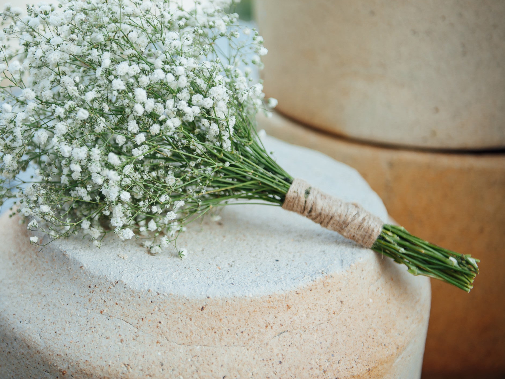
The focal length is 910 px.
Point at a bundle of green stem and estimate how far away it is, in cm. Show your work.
Position in the image: (277, 187)
Edge pixels: (209, 149), (473, 278)
Apparent size = sqrt((473 - 209)^2 + (278 - 149)^2) = 294 px
Real size: about 18.4 cm
Depth = focal length * real size / apparent size = 910 * 18.4 / 294 = 57.0 cm
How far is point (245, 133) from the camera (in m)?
0.578
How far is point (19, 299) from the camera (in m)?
0.545
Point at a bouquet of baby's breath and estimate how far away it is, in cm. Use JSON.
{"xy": [142, 118], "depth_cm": 54.4}
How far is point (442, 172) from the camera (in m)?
0.693
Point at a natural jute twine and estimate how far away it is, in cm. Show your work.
Position in the image: (333, 213)
Edge pixels: (287, 191), (379, 234)
Apparent size = sqrt((379 - 287)^2 + (234 - 191)^2) = 102 px
Real size: about 6.4 cm
Depth = focal length * real size / apparent size = 910 * 6.4 / 102 = 57.1 cm
